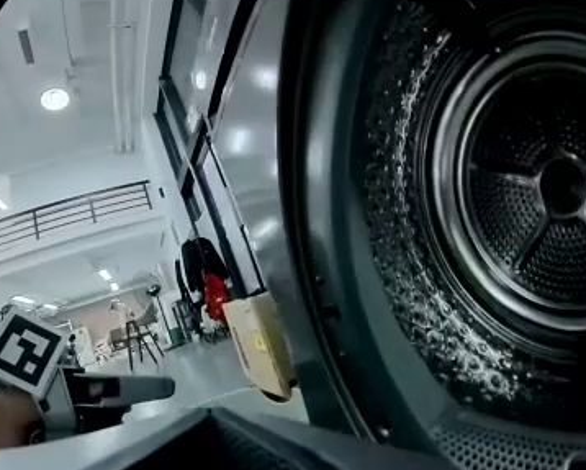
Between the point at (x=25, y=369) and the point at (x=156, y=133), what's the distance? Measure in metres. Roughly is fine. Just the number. 5.4
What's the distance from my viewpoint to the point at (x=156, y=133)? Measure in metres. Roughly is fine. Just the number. 4.4
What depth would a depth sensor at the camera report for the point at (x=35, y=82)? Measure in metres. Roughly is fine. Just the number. 2.7
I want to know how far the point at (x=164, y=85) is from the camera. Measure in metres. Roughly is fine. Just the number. 3.8
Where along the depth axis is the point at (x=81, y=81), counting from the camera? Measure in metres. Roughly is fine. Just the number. 3.3
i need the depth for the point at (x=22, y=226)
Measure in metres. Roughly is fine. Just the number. 3.1
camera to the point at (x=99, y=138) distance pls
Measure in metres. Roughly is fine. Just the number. 4.6
